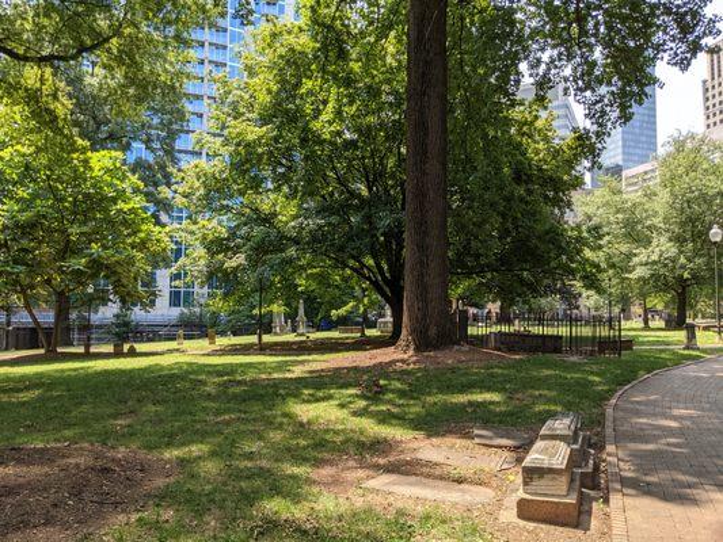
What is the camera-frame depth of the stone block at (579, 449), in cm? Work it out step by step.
Opposite edges: (580, 430), (578, 467)
Actual span parallel to the image plane ≈ 35.6 cm
Span in pixels = sqrt((580 - 578)^2 + (467 - 430)^2) = 37 px
Focal length ≈ 590 px
Distance from the camera = focal length * actual span / span in pixels = 590 * 35.6 / 37 = 567.7 cm
